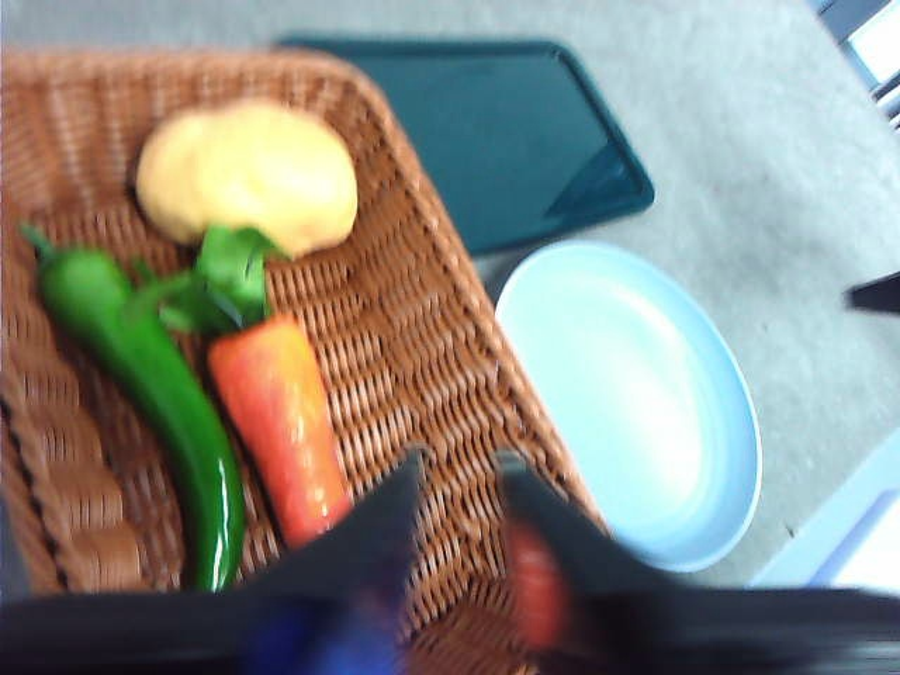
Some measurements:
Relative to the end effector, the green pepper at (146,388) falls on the left.
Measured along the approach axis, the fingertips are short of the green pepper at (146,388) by 3.9 inches.
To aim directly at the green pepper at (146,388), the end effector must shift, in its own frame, down.
